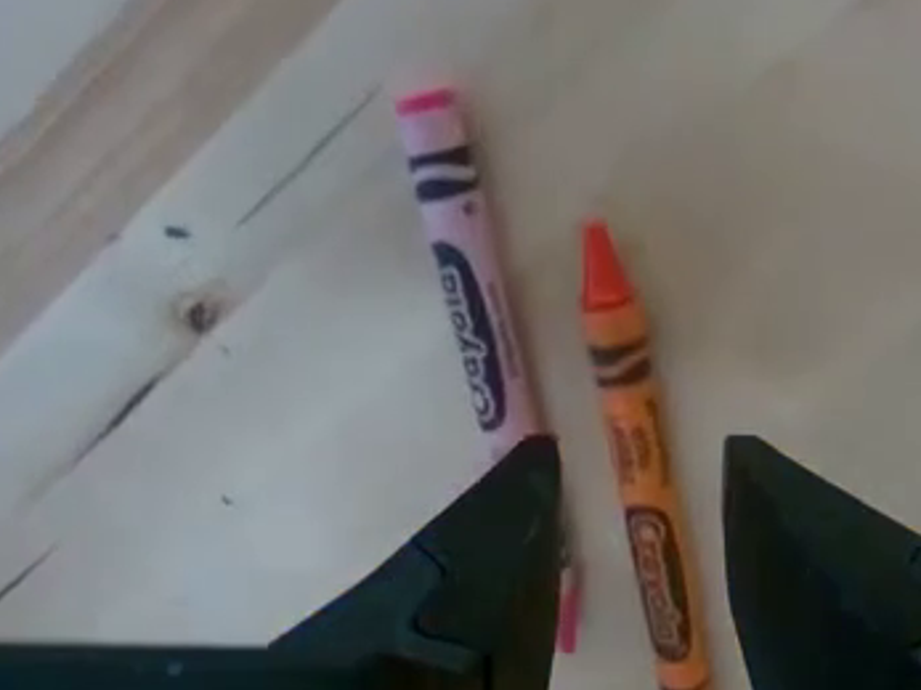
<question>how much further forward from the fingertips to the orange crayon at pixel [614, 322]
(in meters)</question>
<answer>It's 0.018 m.</answer>
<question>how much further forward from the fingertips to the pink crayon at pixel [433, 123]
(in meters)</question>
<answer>It's 0.021 m.</answer>
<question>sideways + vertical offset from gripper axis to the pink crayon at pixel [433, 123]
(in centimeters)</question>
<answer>You'd move 2.9 cm to the left and 4.2 cm up.</answer>
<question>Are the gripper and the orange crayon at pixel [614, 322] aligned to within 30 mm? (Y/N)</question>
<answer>Y</answer>
